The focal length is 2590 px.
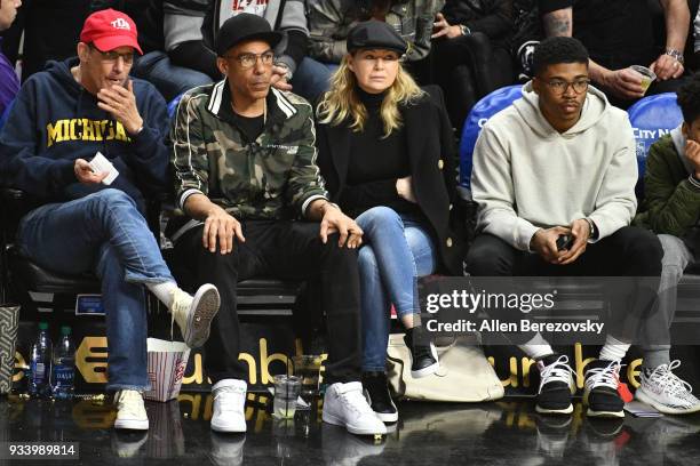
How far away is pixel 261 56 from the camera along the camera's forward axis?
420 inches

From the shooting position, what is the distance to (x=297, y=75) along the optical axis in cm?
1309

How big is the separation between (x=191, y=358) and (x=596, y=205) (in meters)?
1.91

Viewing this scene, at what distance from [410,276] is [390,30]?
4.35ft

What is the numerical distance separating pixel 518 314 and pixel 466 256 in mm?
387

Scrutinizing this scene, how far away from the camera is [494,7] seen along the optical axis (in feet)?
46.4

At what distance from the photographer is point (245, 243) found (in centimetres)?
1049

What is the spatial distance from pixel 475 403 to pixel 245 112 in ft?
5.14

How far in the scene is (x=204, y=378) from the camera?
1112 centimetres

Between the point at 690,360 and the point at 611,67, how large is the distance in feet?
9.49

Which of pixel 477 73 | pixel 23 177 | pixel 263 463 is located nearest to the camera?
pixel 263 463

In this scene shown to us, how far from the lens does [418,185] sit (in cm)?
1122

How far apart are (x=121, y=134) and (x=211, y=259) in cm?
113

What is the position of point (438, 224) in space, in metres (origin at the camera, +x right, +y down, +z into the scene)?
(0.38, -0.04, 11.15)

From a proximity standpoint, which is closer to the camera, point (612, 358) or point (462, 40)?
point (612, 358)

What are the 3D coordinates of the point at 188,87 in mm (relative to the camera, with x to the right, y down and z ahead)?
(-793, -715, 12680)

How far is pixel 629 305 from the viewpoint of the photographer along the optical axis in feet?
36.1

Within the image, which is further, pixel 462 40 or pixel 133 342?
pixel 462 40

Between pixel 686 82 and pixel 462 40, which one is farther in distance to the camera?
pixel 462 40

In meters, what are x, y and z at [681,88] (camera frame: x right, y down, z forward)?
(1.44, -0.63, 11.29)

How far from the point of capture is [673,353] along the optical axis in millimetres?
11289

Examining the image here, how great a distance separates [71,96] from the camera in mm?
11039

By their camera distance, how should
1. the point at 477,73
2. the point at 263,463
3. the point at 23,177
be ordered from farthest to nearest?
the point at 477,73 > the point at 23,177 > the point at 263,463
